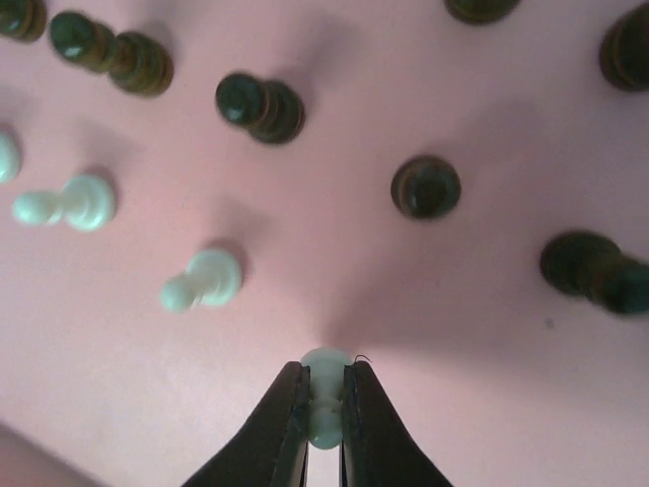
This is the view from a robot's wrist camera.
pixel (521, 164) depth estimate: 9.3 cm
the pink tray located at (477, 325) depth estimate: 10.2 cm
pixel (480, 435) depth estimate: 10.6 cm
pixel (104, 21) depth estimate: 10.7 cm
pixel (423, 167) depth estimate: 7.3 cm
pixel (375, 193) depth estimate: 10.1 cm
